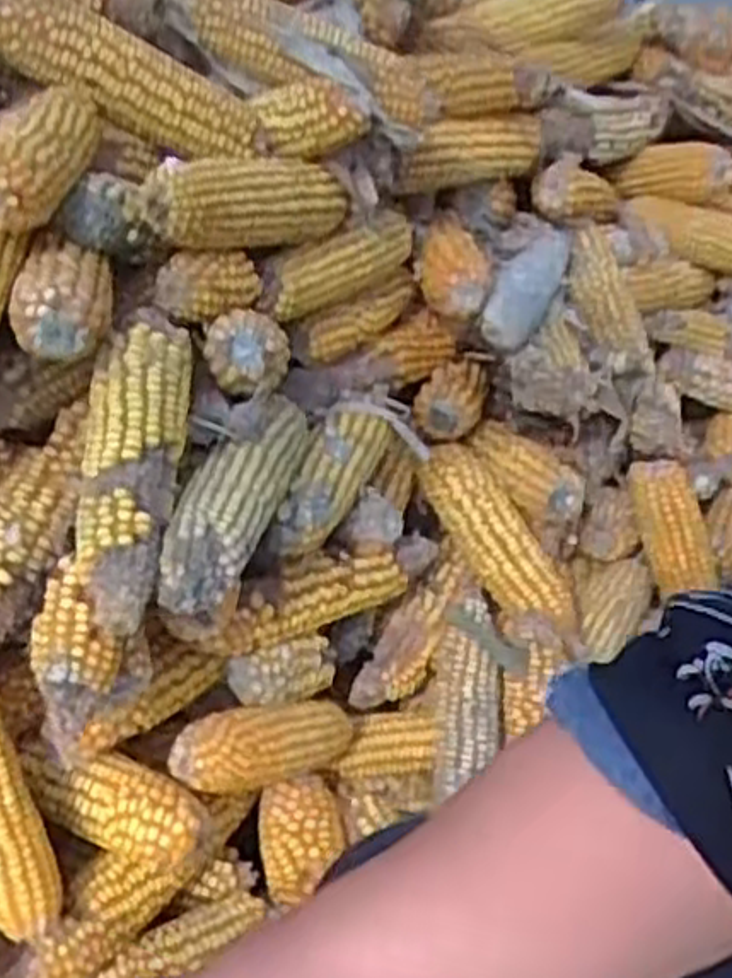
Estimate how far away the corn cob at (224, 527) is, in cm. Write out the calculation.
Endpoints: (290, 400), (171, 630)
True size ≈ 14.0 cm
Size in the image = √((290 - 171)² + (630 - 400)²) = 259 px
Focal length ≈ 1150 px
Distance = focal length · true size / size in the image = 1150 · 14.0 / 259 = 62.2 cm
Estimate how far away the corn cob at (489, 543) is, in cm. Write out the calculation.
Endpoints: (431, 447), (570, 643)
True size ≈ 17.3 cm
Size in the image = √((570 - 431)² + (643 - 447)²) = 240 px
Distance = focal length · true size / size in the image = 1150 · 17.3 / 240 = 82.9 cm
